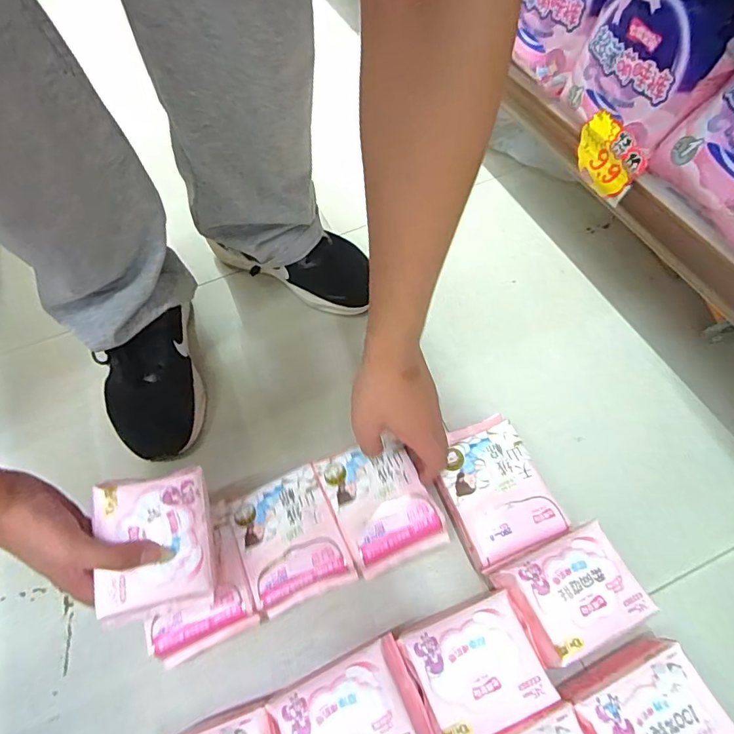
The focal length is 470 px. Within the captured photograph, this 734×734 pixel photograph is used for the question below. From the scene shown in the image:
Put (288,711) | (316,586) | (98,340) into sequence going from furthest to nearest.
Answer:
(98,340) > (316,586) > (288,711)

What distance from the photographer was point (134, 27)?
40.4 cm

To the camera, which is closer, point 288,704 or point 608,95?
point 288,704

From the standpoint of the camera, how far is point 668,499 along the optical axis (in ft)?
1.639

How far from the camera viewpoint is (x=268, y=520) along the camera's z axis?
18.38 inches

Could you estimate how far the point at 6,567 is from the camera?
518 mm

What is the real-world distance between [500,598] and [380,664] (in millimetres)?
113

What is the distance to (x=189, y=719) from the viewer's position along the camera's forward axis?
0.435 m

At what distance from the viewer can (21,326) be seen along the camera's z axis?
28.42 inches

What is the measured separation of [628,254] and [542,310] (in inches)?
6.80

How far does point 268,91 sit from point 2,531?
1.364 feet

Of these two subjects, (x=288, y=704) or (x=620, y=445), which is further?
(x=620, y=445)

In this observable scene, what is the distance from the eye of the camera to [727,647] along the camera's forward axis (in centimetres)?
43.0

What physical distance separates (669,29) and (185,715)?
0.797 m

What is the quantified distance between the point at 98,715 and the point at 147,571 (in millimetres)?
194

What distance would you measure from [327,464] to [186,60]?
1.312 feet

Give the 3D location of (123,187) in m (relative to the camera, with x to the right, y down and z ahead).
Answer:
(-0.238, -0.176, 0.458)

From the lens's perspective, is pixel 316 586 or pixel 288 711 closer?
pixel 288 711

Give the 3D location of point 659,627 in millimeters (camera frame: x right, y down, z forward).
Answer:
(275, 245, 441)

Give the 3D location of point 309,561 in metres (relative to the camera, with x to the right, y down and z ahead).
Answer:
(-0.055, 0.183, 0.443)

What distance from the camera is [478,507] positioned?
0.462 m

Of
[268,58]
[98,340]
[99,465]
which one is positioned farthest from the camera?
[99,465]

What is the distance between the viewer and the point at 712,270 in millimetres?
472
